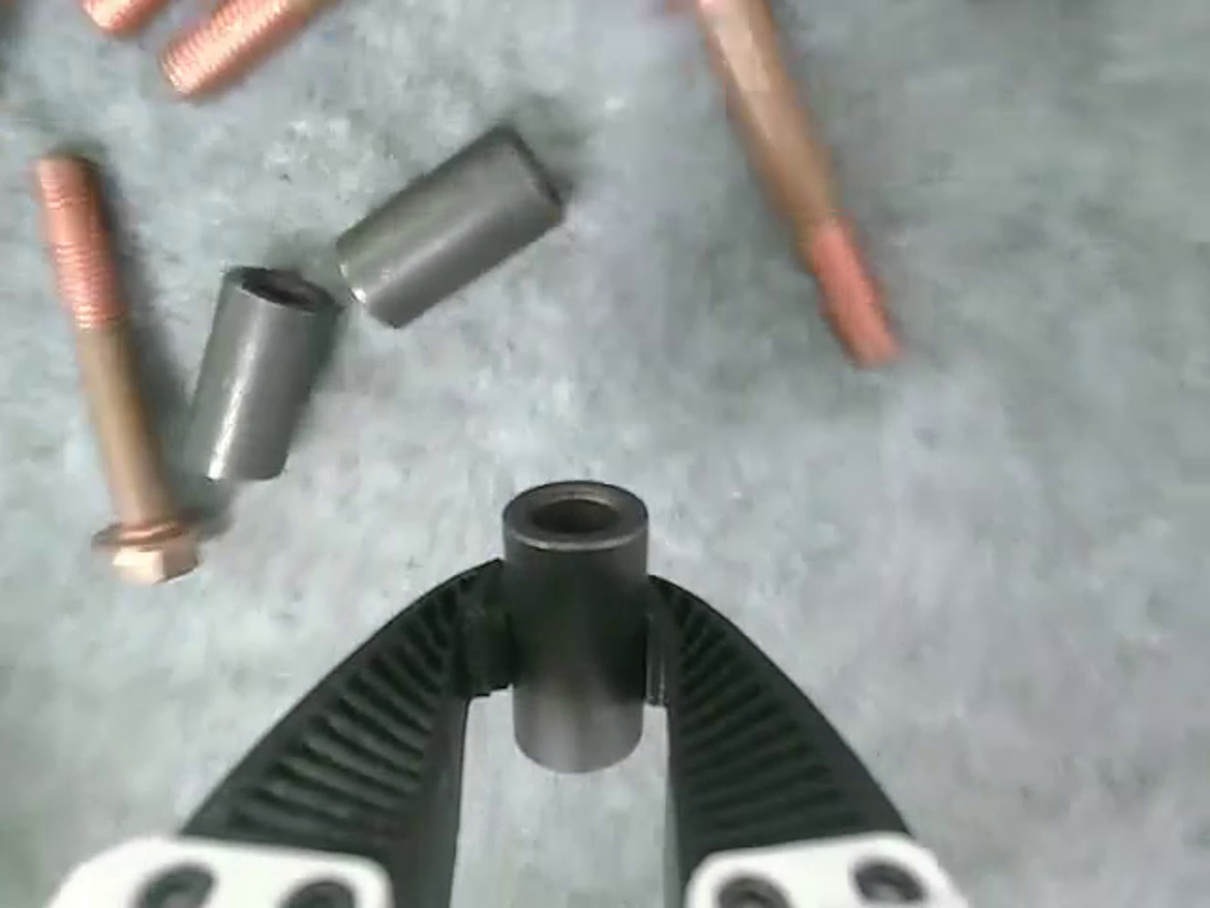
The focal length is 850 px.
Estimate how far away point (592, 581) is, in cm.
11.3
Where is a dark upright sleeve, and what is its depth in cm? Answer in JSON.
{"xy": [577, 555], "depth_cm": 11.1}
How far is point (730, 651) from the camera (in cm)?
11.0
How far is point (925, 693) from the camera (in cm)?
18.2
